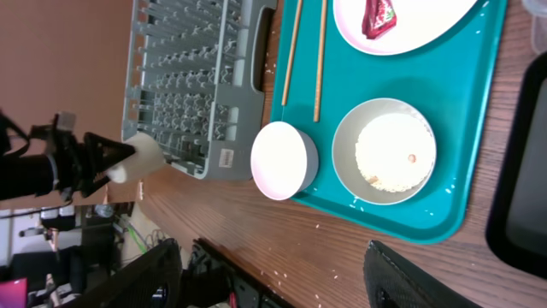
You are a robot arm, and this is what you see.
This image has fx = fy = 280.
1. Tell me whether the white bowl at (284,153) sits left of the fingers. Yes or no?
No.
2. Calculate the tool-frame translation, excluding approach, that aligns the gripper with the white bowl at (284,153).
You'd move 1.9 cm to the right and 11.7 cm down.
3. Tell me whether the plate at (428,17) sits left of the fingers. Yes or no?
No.
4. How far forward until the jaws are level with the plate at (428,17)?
28.0 cm in the pointing direction.
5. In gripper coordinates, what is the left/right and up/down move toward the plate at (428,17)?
Aligning the claw with the plate at (428,17) in the end effector's frame takes 17.9 cm to the right and 8.2 cm up.
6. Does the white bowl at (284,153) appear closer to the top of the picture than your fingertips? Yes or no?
Yes.
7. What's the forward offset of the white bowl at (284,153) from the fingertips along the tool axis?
About 33.9 cm.
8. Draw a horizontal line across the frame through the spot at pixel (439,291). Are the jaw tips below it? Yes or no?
No.
